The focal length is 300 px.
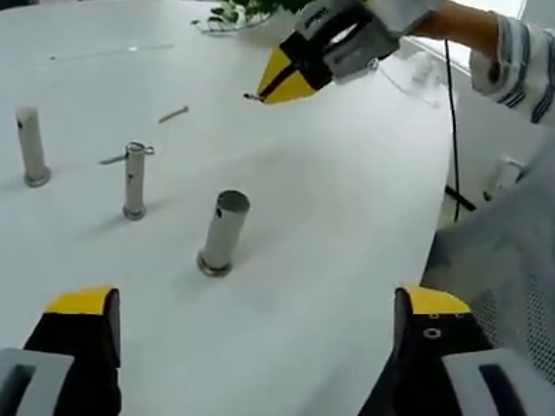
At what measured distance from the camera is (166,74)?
16.13 inches

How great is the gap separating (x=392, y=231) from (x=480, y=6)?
2.401 meters

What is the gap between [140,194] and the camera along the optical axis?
0.204 metres

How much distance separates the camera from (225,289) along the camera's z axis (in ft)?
0.662

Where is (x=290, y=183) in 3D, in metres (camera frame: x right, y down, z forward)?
(0.014, -0.026, 0.314)

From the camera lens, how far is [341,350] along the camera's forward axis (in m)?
0.194

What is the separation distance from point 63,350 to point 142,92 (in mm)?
368

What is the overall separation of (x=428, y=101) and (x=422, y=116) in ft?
0.923

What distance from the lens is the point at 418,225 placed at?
1.097 feet

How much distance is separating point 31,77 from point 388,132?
2.021 ft

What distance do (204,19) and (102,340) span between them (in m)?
0.983

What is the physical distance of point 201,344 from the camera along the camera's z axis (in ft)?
0.548

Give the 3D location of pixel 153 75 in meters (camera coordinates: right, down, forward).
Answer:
(-0.188, -0.198, 0.396)

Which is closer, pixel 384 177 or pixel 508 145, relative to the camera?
pixel 384 177

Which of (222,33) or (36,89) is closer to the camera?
(36,89)

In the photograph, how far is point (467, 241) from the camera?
291 millimetres

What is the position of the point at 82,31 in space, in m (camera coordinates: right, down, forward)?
(-0.417, -0.365, 0.458)

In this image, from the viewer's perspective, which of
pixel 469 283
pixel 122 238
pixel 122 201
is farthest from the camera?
pixel 469 283

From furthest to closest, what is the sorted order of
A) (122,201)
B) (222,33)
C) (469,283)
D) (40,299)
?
(222,33)
(469,283)
(122,201)
(40,299)

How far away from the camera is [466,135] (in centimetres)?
201.9

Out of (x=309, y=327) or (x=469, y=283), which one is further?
(x=469, y=283)

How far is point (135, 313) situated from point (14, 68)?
434 millimetres

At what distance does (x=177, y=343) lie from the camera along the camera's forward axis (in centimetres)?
16.2
